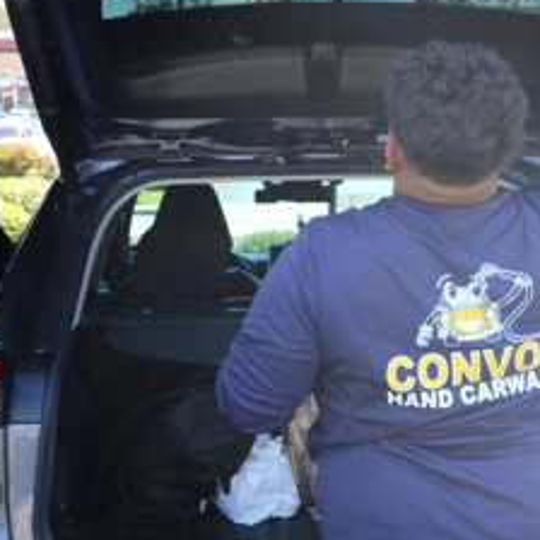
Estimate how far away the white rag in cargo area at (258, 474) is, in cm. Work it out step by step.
Endpoints: (257, 434), (256, 523)
Real span ≈ 27.1 cm
Span in the image = √((257 − 256)² + (523 − 434)²) = 89 px
Focal length ≈ 1240 px
Distance = focal length × real span / span in the image = 1240 × 27.1 / 89 = 377.6 cm
